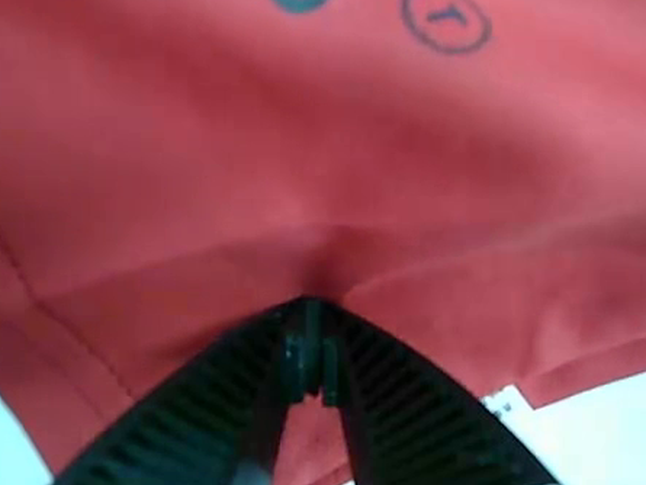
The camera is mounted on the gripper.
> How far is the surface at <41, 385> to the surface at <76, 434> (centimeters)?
1.3
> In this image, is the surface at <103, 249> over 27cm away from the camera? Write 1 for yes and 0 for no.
0
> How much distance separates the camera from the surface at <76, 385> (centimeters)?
12.6
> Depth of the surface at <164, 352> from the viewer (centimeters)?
12.7
